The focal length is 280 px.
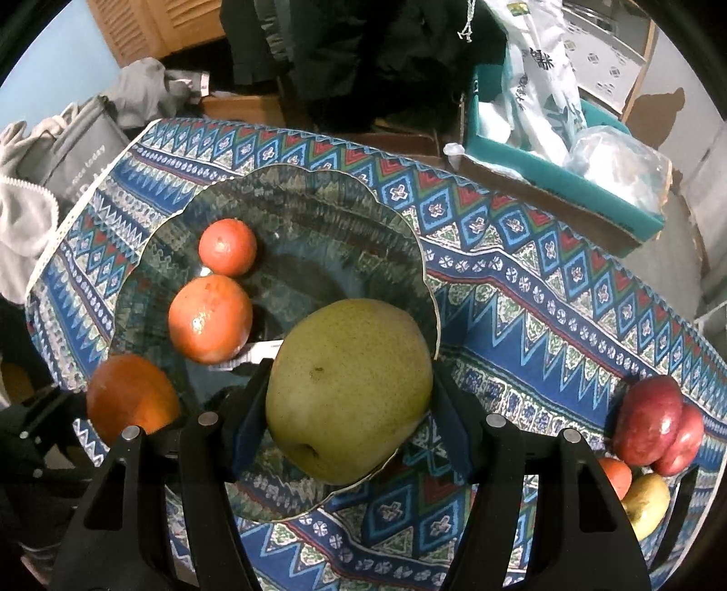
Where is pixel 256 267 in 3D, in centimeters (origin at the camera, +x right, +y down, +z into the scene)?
(-7.9, -2.2, 22.3)

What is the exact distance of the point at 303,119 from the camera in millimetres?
668

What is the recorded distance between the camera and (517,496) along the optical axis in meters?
0.043

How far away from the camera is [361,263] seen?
0.639 ft

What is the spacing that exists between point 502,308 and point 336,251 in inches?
4.84

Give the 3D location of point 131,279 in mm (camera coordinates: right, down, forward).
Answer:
(-189, -12, 186)

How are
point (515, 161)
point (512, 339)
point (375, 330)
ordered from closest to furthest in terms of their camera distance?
point (375, 330)
point (512, 339)
point (515, 161)

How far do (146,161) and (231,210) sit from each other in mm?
253

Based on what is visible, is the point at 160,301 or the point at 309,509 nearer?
the point at 309,509

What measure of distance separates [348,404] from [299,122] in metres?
0.788

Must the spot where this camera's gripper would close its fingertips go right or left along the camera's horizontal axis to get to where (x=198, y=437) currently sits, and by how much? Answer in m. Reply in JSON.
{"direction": "left", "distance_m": 0.044}

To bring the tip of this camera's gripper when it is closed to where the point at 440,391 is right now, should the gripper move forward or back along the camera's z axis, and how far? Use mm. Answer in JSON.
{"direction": "back", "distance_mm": 38}

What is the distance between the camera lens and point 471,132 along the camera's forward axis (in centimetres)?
28.5

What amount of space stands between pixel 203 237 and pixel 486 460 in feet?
0.714

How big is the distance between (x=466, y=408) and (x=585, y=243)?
0.203 m

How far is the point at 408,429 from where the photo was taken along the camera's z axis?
3.39 inches

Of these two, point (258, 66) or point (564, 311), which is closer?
point (564, 311)

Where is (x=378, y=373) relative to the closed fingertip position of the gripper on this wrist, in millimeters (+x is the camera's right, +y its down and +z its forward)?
(7, -13, -48)

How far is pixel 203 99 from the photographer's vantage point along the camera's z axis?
0.635 metres

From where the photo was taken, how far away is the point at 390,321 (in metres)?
0.095

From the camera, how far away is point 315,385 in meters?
0.079

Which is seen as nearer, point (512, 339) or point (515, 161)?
point (512, 339)

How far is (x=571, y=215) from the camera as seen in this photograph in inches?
11.56

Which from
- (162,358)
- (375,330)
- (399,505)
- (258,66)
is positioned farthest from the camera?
(258,66)

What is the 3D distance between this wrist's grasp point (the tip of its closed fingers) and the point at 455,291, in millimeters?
95

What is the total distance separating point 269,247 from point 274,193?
0.045 m

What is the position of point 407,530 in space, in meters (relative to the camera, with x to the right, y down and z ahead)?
(0.033, 0.136, 0.117)
